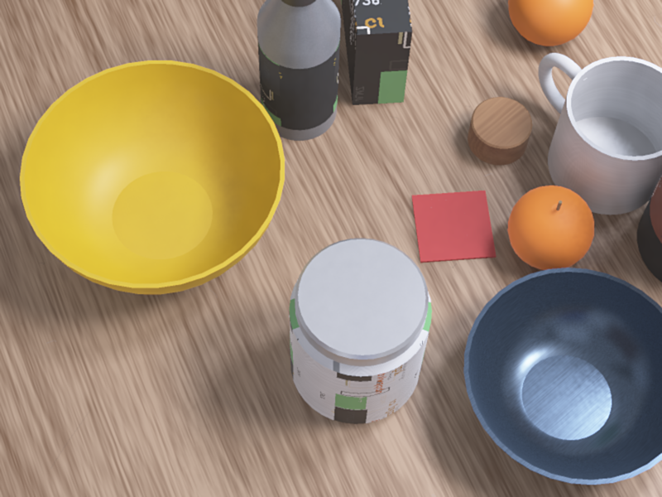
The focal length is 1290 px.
Estimate depth: the cylinder seen at <499, 131>.

37.2 inches.

Can you tell how far the mug seen at <612, 123> is from the camera?

38.4 inches.

What's the camera's distance to the bowl seen at <570, 375>?

34.7 inches.

